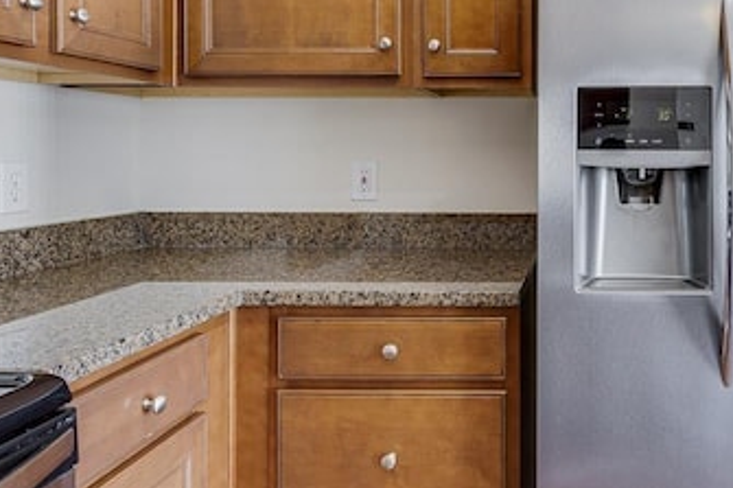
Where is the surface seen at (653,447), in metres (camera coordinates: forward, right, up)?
(1.41, 0.51, -0.36)

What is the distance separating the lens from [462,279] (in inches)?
66.1

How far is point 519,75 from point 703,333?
0.76m

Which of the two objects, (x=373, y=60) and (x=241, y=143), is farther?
(x=241, y=143)

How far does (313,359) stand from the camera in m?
1.63

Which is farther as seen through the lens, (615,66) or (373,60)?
(373,60)

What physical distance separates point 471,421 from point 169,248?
1.10 m

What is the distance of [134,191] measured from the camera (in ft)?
7.71

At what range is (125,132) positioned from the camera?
231 cm

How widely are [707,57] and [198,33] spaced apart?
1188 millimetres

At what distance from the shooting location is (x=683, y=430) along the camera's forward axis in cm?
139

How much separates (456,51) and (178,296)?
828 mm

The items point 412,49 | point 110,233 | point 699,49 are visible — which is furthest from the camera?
point 110,233

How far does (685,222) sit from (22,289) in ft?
4.22

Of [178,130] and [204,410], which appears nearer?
[204,410]

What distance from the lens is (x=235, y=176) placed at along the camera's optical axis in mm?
2312

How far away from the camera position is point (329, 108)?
2243mm

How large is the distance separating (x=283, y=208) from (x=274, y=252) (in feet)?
0.52

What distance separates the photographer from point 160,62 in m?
1.92

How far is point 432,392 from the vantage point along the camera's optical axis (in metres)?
1.59

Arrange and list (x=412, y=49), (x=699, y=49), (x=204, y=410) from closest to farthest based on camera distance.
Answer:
(x=699, y=49) < (x=204, y=410) < (x=412, y=49)

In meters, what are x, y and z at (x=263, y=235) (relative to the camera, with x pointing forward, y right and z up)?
(2.29, -0.28, 0.03)

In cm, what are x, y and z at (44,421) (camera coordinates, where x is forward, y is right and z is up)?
(91, -33, -18)
